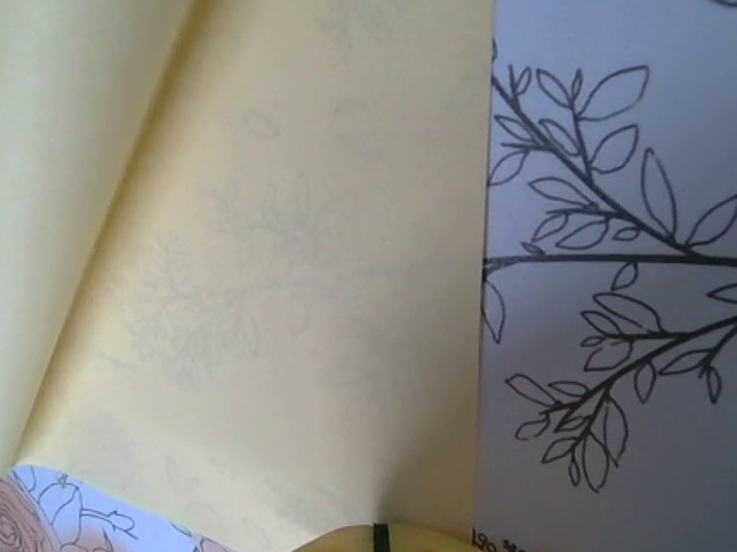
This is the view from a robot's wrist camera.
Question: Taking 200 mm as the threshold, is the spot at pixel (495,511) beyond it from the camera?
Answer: No

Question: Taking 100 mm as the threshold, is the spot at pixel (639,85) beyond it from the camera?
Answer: No

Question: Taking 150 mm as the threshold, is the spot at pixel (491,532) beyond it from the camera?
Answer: No

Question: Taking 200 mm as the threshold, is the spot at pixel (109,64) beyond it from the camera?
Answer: No

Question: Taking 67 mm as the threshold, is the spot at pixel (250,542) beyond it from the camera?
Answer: Yes

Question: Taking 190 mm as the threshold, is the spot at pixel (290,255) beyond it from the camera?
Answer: No

